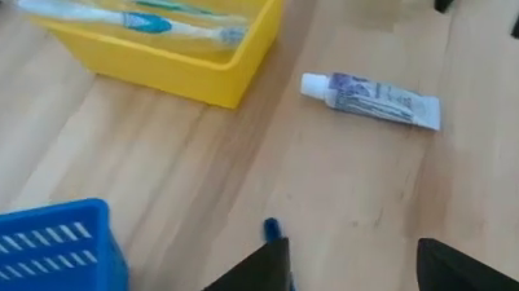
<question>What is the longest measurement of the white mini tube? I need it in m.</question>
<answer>0.102 m</answer>
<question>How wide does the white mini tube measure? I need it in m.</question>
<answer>0.025 m</answer>
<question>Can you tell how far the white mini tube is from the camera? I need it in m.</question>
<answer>0.290 m</answer>
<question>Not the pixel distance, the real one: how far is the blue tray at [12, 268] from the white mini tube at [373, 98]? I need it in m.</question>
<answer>0.240 m</answer>
